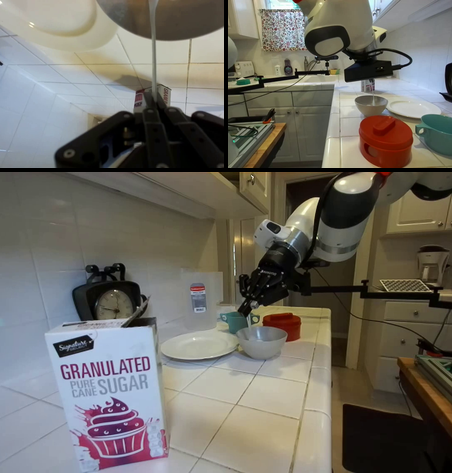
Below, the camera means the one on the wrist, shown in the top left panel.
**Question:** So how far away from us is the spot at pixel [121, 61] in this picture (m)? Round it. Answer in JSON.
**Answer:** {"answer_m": 0.36}

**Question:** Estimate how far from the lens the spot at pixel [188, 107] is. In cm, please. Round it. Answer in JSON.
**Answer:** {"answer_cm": 53}

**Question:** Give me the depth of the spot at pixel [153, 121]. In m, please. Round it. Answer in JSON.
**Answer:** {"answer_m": 0.11}

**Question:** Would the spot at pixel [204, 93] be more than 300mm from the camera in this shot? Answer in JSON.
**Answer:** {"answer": true}

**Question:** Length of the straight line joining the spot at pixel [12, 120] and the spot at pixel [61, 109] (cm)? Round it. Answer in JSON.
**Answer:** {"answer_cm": 22}

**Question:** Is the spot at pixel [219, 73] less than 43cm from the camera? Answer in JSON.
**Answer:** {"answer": true}

